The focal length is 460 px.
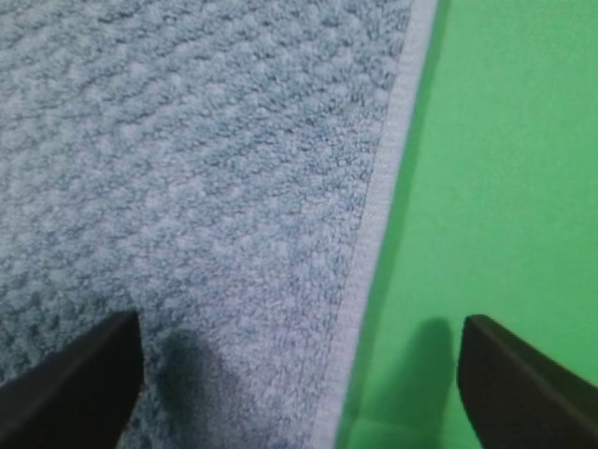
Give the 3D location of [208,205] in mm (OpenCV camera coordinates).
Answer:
(-27, -2, 136)

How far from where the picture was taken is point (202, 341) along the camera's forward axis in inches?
5.39

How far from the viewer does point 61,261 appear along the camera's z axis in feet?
0.455

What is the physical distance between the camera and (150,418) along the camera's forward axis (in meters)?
0.138

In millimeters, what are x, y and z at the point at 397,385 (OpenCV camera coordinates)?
(29, 51, 138)

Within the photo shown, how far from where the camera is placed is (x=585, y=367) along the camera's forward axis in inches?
5.32

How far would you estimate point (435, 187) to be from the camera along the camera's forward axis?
13.5 cm

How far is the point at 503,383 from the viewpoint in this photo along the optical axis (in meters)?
0.096

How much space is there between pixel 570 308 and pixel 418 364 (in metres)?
0.047

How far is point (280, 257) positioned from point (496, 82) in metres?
0.080

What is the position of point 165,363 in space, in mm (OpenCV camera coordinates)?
(-39, 45, 137)

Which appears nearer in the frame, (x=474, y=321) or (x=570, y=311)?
(x=474, y=321)

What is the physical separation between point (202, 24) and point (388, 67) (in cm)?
5.5

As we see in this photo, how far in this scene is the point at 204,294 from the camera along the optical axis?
13.6cm

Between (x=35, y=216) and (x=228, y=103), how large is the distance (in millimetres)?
67

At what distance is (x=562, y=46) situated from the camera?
133 mm

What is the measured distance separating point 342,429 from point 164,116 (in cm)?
10.7

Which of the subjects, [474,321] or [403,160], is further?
[403,160]

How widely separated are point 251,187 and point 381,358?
0.064 meters

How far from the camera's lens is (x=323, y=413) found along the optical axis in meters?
0.136
